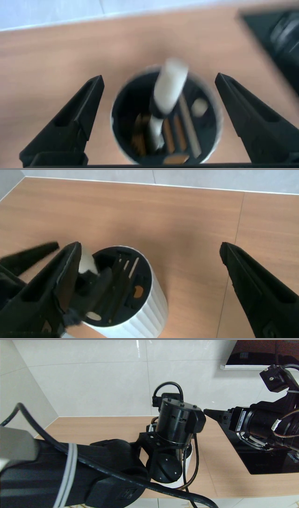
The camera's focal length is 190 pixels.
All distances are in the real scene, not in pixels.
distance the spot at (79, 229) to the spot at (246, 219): 23.7 inches
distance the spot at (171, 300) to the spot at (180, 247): 7.0 inches
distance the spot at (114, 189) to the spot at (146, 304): 25.0 inches
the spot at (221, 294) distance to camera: 19.6 inches
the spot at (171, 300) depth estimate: 20.0 inches
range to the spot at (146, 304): 12.0 inches
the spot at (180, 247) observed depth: 23.4 inches
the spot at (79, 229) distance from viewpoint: 28.5 inches
